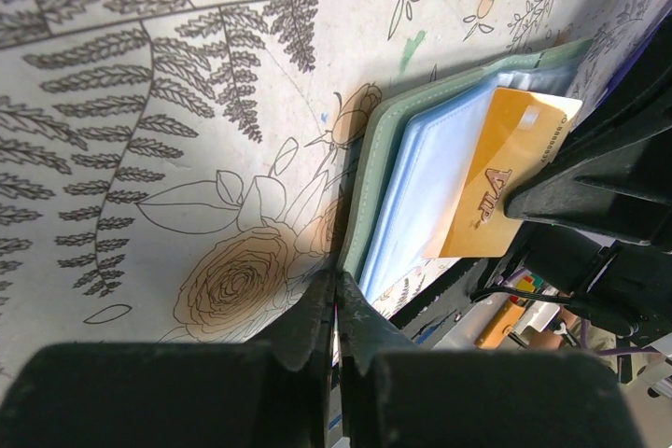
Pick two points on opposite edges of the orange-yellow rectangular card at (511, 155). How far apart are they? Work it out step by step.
Real size ≈ 8.6 cm
Edges: (468, 255), (539, 93)
Apparent size = sqrt((539 - 468)^2 + (255 - 93)^2) = 177 px
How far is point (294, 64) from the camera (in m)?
0.084
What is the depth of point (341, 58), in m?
0.093
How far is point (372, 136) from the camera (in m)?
0.112
